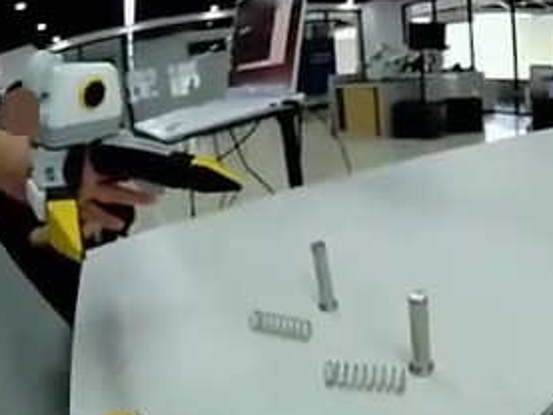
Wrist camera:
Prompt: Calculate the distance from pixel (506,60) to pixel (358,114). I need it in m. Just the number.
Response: 2.239

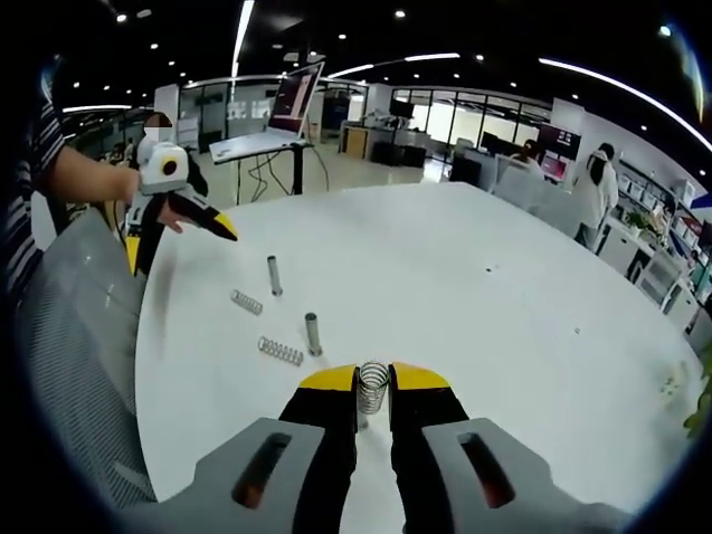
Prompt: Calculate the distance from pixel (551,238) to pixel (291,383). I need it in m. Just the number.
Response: 0.866

